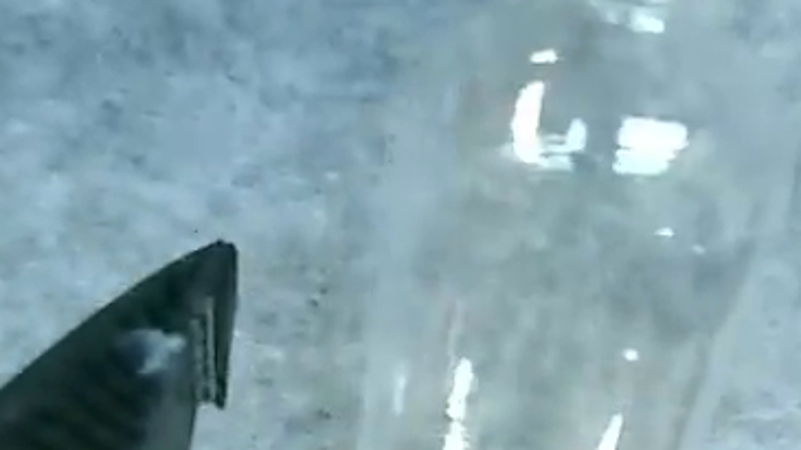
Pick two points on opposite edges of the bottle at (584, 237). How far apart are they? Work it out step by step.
True span ≈ 5.3 cm
Edges: (376, 218), (754, 254)
Span in pixels = √((754 - 376)² + (254 - 218)²) = 380 px
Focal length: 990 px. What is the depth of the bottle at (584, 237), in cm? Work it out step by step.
Depth = focal length · true span / span in pixels = 990 · 5.3 / 380 = 13.8 cm
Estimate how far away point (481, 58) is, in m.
0.13
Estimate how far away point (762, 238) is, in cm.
13.6
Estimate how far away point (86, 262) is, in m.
0.14
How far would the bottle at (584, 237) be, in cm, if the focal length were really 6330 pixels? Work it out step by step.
Depth = focal length · true span / span in pixels = 6330 · 5.3 / 380 = 88.3 cm
